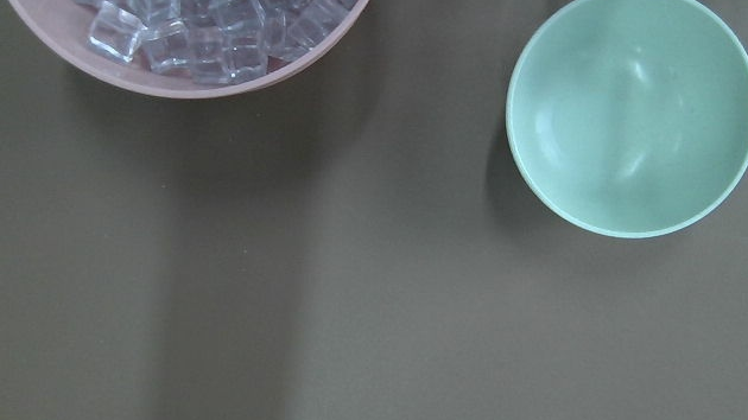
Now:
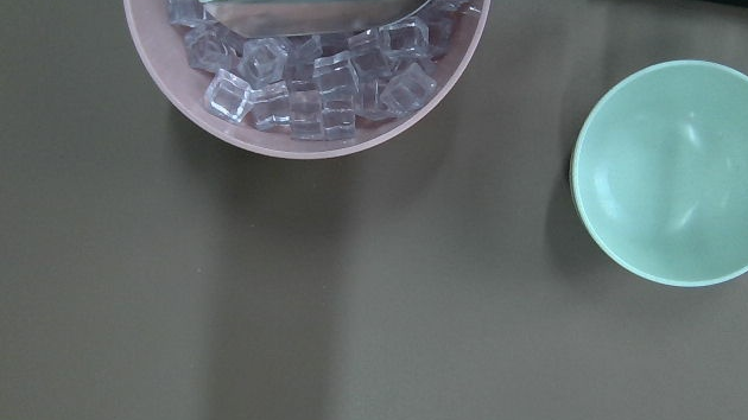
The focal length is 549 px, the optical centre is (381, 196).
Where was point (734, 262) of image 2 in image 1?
[685, 210]
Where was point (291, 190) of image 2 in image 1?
[205, 145]
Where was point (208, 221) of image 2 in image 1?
[114, 181]
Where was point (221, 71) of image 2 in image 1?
[105, 4]
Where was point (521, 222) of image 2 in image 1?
[460, 175]
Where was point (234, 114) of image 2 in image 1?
[124, 54]
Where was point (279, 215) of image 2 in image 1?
[193, 173]
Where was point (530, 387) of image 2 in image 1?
[471, 353]
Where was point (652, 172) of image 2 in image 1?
[600, 117]
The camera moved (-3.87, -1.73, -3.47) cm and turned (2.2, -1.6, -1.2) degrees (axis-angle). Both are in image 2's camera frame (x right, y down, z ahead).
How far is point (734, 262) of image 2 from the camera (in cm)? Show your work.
Same point in image 1: (685, 210)
Lens distortion: small
Without the rotation = (685, 210) rotated by (-2.2, 1.6, 1.2) degrees = (705, 238)
Shift in x = 705 - 734 = -29 px
Pixels from centre = 705 - 381 = 324 px
Depth = (focal length × move right - pixels from centre × move ahead) / shift = (549 × (-3.87) - 324 × (-3.47)) / (-29) = (-2124.63 - (-1124.28)) / (-29) = -1000.35 / (-29) = 34.5 cm
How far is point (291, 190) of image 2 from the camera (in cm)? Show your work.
Same point in image 1: (205, 145)
Lens distortion: small
Without the rotation = (205, 145) rotated by (-2.2, 1.6, 1.2) degrees = (223, 163)
Shift in x = 223 - 291 = -68 px
Pixels from centre = 223 - 381 = -158 px
Depth = (focal length × move right - pixels from centre × move ahead) / shift = (549 × (-3.87) - (-158) × (-3.47)) / (-68) = (-2124.63 - 548.26) / (-68) = -2672.89 / (-68) = 39.3 cm
